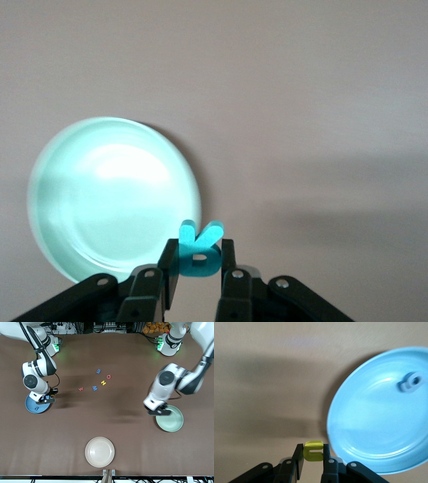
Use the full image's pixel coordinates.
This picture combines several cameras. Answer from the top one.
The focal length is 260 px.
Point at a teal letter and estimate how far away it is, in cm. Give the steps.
Location: (199, 252)
Endpoints: (200, 277), (201, 231)
Span in the image = sqrt((201 - 200)**2 + (277 - 231)**2) = 46 px
Actual span ~ 2.8 cm
Depth = focal length * actual span / span in the image = 260 * 2.8 / 46 = 15.8 cm
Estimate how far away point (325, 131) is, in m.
0.28
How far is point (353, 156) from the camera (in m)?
0.28
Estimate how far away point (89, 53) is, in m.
0.31
